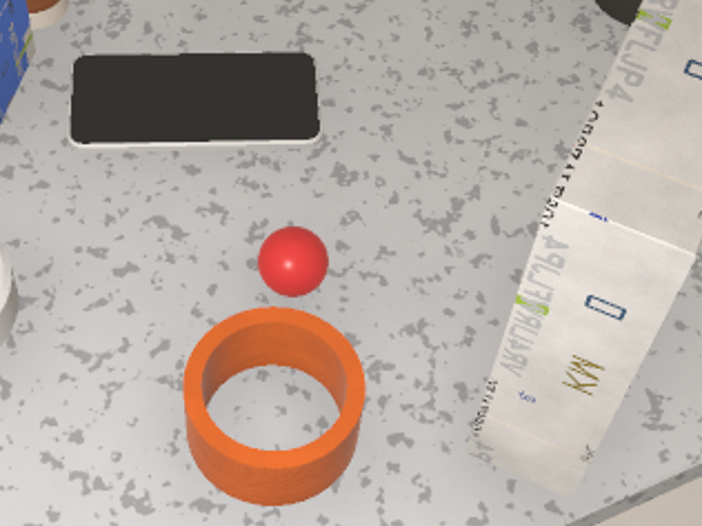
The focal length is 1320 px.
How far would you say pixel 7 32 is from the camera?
80.3cm

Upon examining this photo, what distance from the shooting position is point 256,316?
0.71m

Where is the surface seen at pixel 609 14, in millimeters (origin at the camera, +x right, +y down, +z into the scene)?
(179, -172, 914)

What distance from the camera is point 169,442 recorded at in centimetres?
71.4

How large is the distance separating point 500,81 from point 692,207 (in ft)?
1.19

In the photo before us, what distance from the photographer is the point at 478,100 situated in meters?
0.86

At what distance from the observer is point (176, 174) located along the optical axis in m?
0.81

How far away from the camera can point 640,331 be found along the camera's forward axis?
0.57 metres

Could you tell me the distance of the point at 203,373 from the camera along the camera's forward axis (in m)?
0.69

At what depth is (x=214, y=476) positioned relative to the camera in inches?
27.21

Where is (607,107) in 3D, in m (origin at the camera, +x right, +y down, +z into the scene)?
(0.107, -0.065, 0.554)
